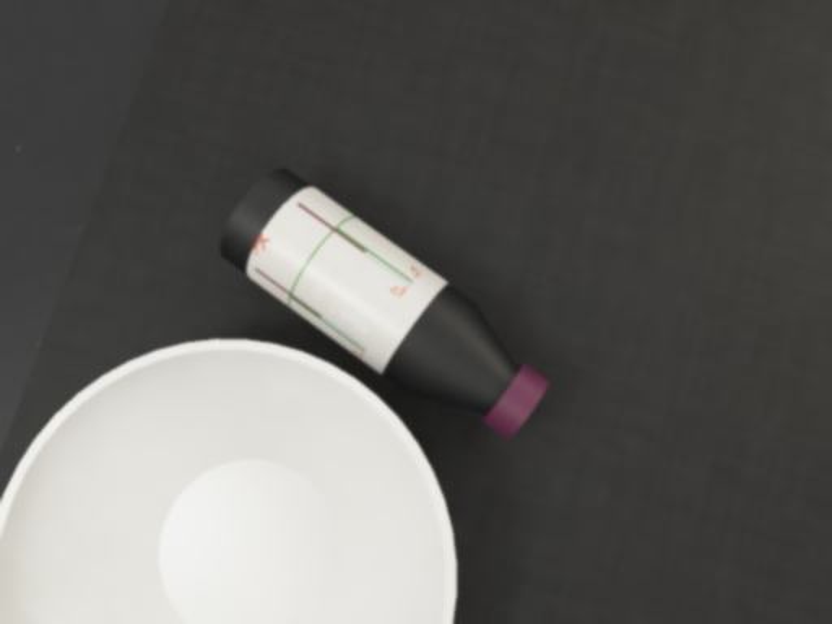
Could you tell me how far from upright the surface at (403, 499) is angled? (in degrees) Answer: 44 deg
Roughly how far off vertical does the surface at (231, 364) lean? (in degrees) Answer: 33 deg
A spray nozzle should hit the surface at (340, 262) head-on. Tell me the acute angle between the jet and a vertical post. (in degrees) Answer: 5 deg
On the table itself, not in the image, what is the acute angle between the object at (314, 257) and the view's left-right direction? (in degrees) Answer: 36 deg
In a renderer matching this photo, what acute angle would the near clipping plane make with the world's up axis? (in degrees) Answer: 82 deg
